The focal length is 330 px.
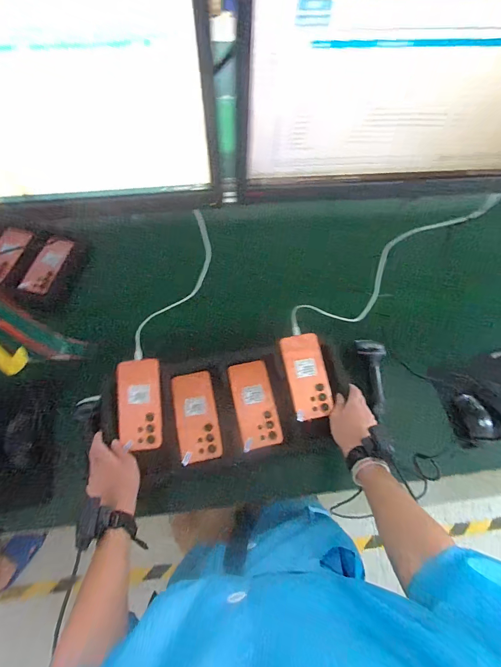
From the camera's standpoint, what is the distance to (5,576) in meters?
1.122

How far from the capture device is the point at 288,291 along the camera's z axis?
0.684 m

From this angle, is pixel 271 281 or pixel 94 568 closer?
pixel 94 568

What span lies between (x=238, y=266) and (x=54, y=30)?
0.413m

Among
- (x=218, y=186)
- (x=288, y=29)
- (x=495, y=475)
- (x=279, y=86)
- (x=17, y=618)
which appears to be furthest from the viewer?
(x=495, y=475)

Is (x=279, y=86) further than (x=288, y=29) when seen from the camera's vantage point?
Yes

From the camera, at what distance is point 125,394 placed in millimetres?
643

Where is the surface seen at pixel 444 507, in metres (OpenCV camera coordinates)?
(0.772, 0.694, 1.331)

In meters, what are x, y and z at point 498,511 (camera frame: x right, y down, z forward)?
(0.976, 0.703, 1.319)

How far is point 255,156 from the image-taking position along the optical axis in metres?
0.365

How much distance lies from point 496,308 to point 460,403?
0.950 feet

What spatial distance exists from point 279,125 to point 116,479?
1.846 ft

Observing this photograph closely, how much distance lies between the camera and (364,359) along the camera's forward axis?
74.3 cm

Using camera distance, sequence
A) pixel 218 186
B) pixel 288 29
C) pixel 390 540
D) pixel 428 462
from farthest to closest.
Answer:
pixel 428 462 > pixel 390 540 > pixel 218 186 > pixel 288 29

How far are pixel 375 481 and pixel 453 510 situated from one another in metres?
1.141

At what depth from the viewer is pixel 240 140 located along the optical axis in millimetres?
347

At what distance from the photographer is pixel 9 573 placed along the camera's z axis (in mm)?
1128

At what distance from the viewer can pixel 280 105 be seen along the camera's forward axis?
1.031ft

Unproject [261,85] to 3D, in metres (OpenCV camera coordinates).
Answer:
(0.009, -0.217, 0.293)

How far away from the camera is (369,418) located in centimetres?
61.6

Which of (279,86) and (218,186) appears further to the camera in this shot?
(218,186)

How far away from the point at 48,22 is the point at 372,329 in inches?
31.26

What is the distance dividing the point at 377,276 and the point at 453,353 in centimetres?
31.9
